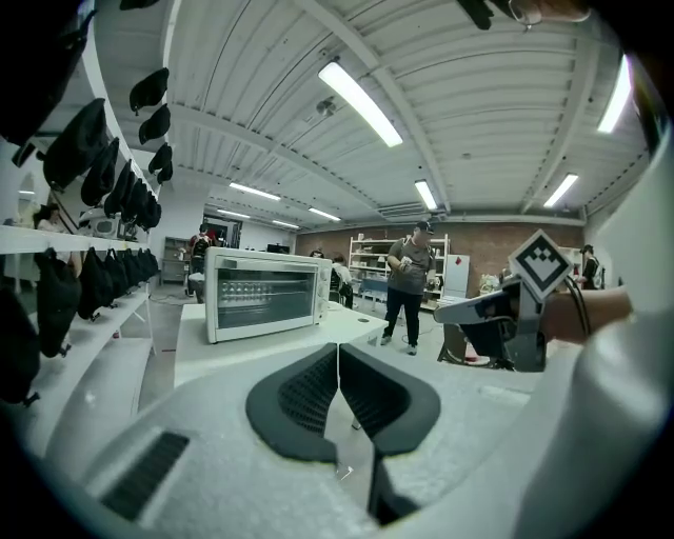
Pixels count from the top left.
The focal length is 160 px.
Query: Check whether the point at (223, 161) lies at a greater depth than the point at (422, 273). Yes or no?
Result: yes
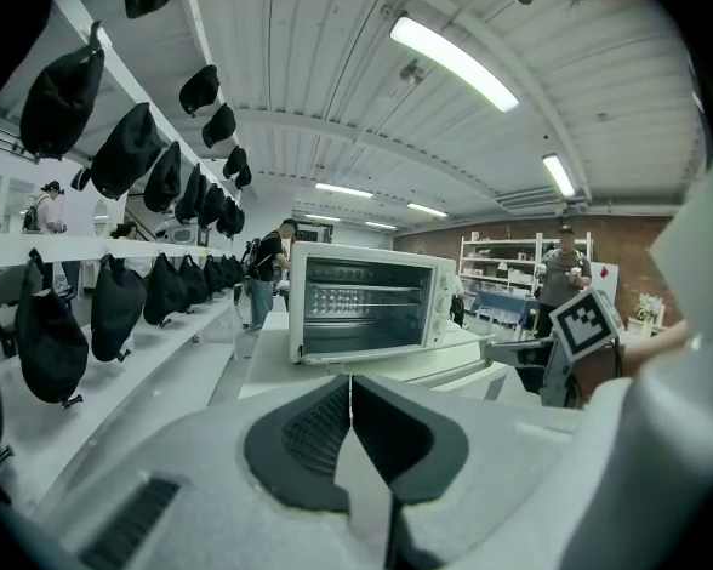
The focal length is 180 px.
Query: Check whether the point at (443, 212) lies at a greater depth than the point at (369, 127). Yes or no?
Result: yes
